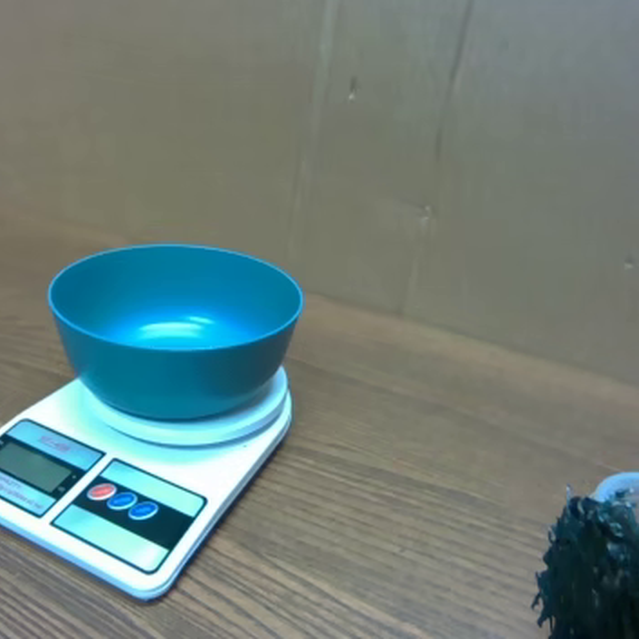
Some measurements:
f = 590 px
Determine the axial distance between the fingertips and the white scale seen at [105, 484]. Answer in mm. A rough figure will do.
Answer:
Around 193mm.
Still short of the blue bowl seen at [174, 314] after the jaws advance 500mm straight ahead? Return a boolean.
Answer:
False
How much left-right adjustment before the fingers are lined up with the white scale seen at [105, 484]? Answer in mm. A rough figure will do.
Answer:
97mm to the left.
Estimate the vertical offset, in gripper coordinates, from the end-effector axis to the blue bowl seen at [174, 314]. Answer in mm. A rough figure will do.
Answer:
127mm down.
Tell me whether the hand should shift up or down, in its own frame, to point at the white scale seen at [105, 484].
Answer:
Down.
